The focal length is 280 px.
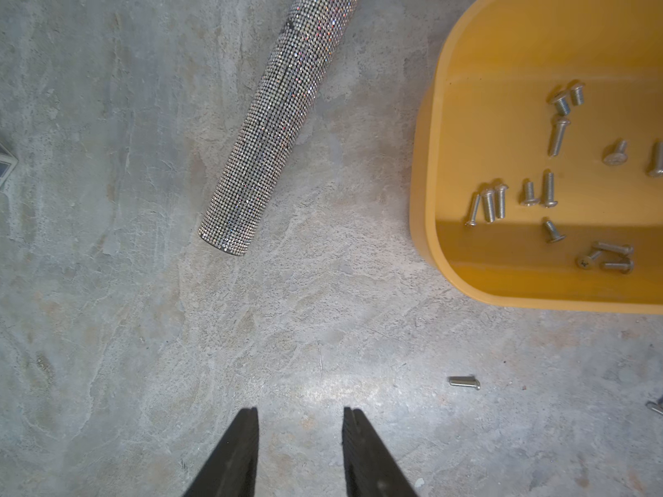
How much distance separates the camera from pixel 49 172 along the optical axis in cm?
20.7

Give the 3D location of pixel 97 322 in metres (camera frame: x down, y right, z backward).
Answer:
(0.059, -0.201, -0.217)

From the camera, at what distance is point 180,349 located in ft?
0.732

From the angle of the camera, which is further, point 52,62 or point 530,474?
point 530,474

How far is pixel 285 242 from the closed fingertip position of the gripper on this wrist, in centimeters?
14.5

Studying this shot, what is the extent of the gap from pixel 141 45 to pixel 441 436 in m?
0.384

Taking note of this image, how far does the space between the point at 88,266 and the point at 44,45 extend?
16.6 cm

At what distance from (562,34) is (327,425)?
306mm

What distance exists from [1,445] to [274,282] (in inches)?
11.49

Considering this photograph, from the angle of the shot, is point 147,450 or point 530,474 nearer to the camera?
point 147,450

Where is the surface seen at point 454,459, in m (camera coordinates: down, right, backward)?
(0.169, 0.104, -0.243)

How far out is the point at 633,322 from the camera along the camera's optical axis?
244 mm

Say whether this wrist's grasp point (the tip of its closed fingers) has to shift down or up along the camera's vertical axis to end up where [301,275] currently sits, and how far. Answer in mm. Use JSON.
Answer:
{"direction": "up", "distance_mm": 32}

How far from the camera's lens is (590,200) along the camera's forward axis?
23.1cm

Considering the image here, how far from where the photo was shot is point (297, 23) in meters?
0.176

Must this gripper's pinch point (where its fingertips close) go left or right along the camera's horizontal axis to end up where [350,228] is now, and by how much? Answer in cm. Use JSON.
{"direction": "right", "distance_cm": 2.4}

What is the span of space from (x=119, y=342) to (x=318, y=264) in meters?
0.182

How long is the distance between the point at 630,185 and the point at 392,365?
0.712 ft

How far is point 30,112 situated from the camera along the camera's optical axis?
0.203 metres

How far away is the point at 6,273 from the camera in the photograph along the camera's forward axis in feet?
0.687

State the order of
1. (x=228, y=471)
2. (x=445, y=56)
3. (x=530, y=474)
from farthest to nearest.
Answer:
(x=530, y=474), (x=445, y=56), (x=228, y=471)

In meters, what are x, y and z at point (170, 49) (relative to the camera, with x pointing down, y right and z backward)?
(-0.144, -0.126, -0.208)

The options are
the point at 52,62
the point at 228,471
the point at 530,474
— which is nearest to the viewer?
the point at 228,471

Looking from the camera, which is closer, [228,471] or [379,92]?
[228,471]

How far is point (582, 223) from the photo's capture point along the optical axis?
0.232 metres

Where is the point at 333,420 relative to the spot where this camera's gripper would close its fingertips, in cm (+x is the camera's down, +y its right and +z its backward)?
(8.4, 1.0, -14.2)

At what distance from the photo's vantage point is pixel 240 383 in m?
0.228
